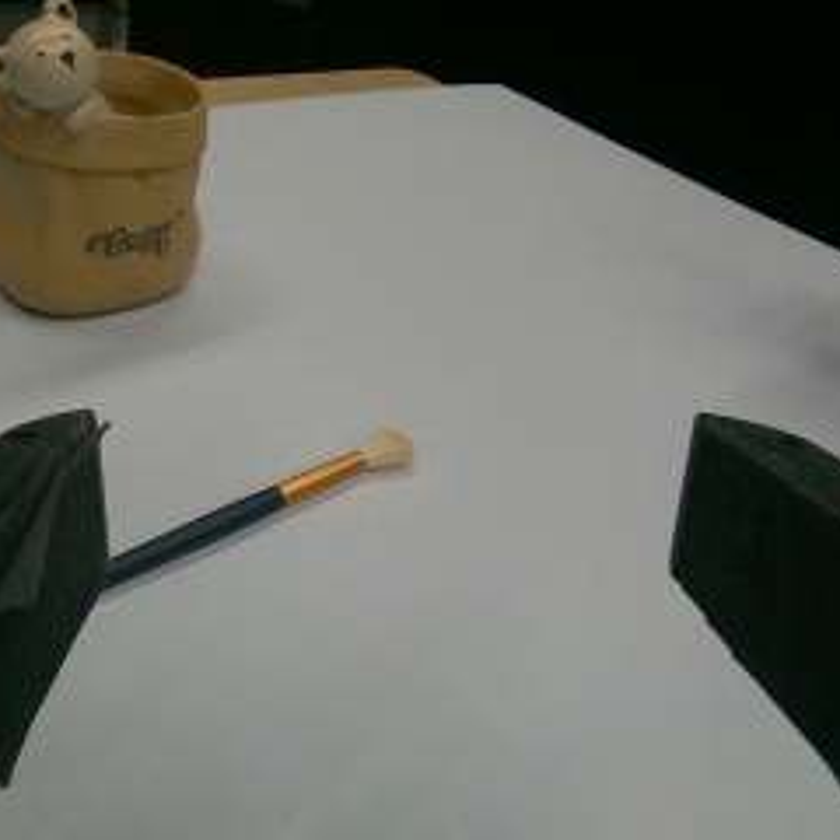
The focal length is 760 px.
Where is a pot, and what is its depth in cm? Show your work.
Pixel: (92, 166)
Opposite edges: (89, 314), (95, 51)
Span in pixels = sqrt((95 - 89)**2 + (314 - 51)**2) = 263 px
Physical span ~ 9.1 cm
Depth = focal length * physical span / span in pixels = 760 * 9.1 / 263 = 26.3 cm
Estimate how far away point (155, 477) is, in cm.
23.6
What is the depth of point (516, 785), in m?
0.183
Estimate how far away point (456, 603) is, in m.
0.223
